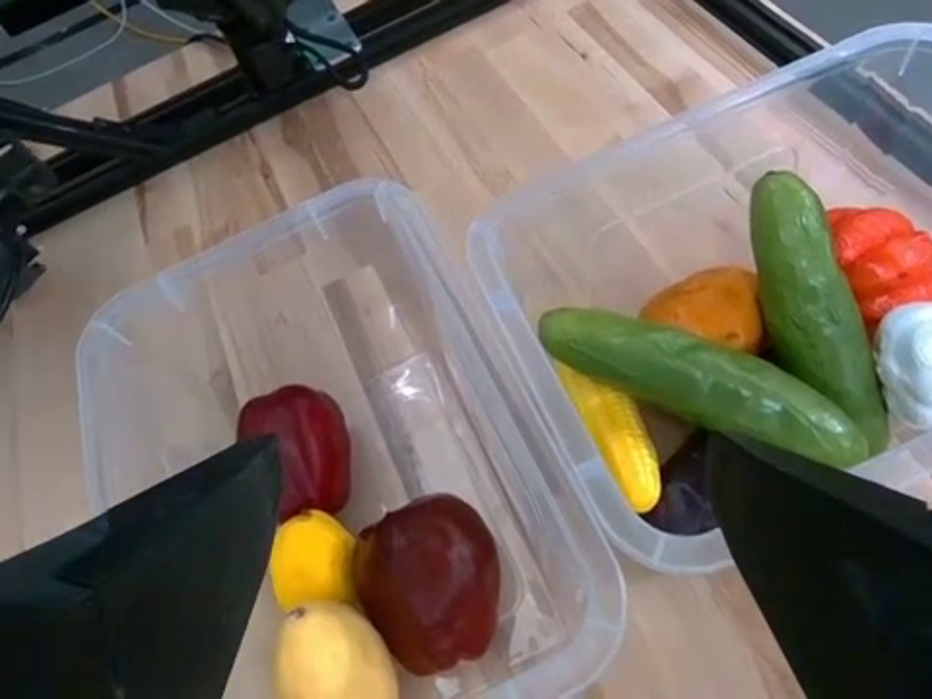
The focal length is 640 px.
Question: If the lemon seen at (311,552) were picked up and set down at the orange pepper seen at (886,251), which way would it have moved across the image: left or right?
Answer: Right

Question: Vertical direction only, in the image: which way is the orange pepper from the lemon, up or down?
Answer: Up

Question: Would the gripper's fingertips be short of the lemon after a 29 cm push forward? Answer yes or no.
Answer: No

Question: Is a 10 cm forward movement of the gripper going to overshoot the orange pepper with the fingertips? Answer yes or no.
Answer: No

